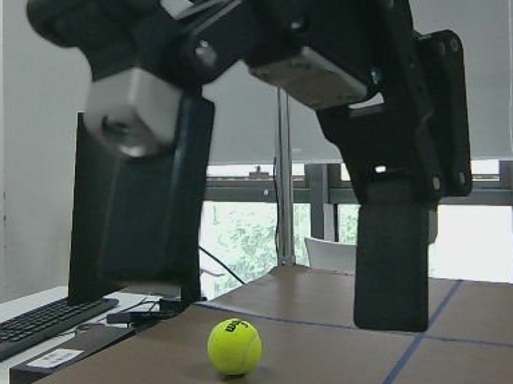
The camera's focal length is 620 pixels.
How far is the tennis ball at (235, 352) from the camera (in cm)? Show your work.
True size ≈ 6.6 cm
Opposite edges: (235, 319), (235, 375)
Size in pixels = 375 - 319 = 56 px
Distance from the camera = focal length · true size / size in pixels = 620 · 6.6 / 56 = 73.1 cm
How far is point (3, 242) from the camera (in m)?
2.27
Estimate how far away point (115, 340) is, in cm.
104.2
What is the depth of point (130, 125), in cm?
11.8
